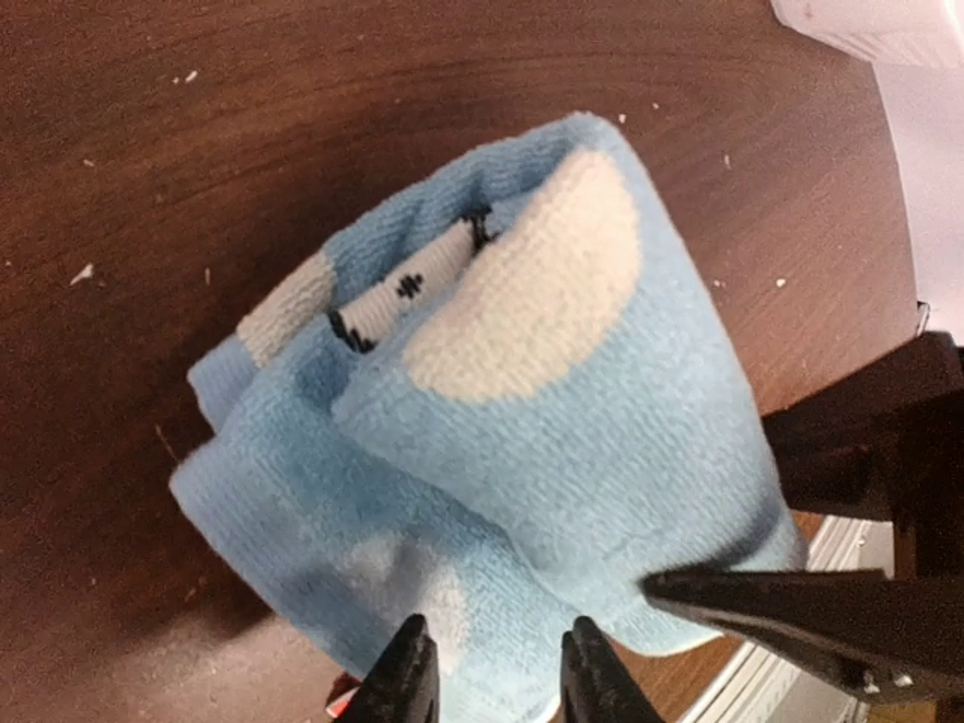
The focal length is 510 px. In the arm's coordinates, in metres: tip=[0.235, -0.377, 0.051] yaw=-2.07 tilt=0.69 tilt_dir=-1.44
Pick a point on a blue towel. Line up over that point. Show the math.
Blue towel: at (484, 417)
Spot straight below the gripper: (459, 606)
Offset right in the picture ~ -0.011 m, after correcting for the viewing angle (in raw pixels, the point is right of the landing spot)
Offset up in the picture ~ 0.047 m
Picture right, in the arm's axes = (cos(yaw), sin(yaw)) = (cos(-2.07), sin(-2.07)) = (-0.479, -0.878)
Picture up, in the arm's axes = (-sin(yaw), cos(yaw)) = (0.878, -0.479)
Move = offset right * picture right + offset up * picture up = -0.011 * (-0.479, -0.878) + 0.047 * (0.878, -0.479) = (0.047, -0.013) m
Target = tip + move = (0.235, -0.377) + (0.047, -0.013) = (0.282, -0.390) m
Length of the move = sqrt(0.047**2 + (-0.013)**2) = 0.049 m
Already lined up (within 0.02 m)? 0.049 >= 0.02, so no
